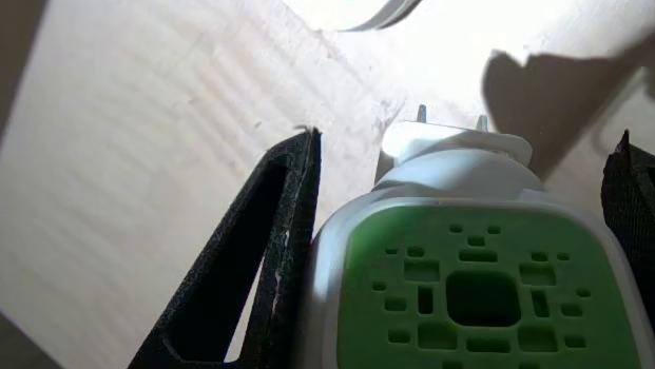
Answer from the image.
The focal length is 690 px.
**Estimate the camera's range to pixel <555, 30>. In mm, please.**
I'd say 222mm.

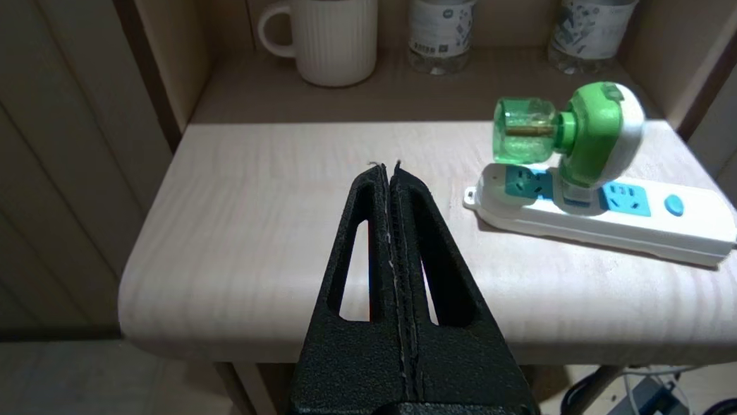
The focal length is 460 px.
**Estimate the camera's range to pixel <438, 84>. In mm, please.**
I'd say 493mm.

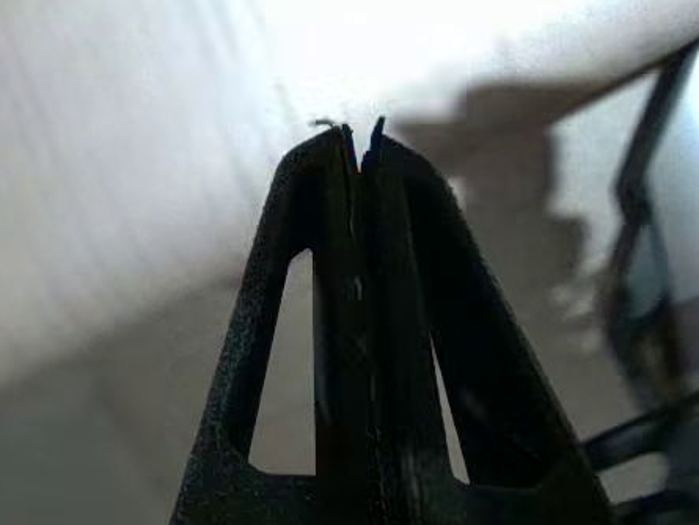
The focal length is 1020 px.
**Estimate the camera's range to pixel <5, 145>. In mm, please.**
I'd say 339mm.

